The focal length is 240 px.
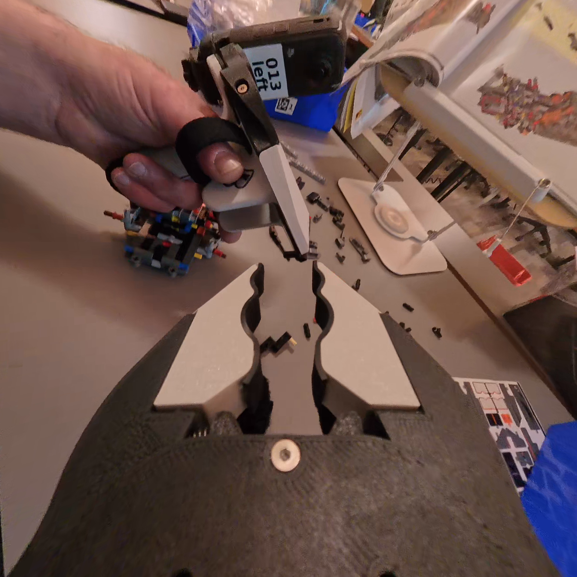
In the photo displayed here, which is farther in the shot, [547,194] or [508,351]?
[508,351]

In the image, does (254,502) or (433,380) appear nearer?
(254,502)

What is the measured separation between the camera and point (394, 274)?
38.1cm

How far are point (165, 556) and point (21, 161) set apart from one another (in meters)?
0.366

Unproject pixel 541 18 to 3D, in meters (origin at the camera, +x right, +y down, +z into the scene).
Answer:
(0.295, -0.316, 0.283)

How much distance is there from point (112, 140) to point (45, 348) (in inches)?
6.16

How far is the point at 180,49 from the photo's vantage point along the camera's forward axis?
1.658 ft

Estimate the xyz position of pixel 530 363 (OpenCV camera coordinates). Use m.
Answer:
(0.391, 0.122, 0.391)

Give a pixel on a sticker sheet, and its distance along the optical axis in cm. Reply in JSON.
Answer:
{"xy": [505, 415], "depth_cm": 31.1}

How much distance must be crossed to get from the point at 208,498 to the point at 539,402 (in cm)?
50.2

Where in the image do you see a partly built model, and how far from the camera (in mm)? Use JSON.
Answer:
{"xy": [165, 240], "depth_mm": 248}

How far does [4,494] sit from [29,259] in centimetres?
16.4

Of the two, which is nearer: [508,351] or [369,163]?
[508,351]

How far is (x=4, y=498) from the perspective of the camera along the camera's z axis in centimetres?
13.5

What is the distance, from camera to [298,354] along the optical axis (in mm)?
249

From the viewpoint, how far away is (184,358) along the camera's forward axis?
2.93 inches

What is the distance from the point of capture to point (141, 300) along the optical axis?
218 millimetres

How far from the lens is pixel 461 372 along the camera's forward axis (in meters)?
0.323

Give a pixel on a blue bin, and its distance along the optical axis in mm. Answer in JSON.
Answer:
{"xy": [549, 483], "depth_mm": 249}

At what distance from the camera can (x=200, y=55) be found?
179mm
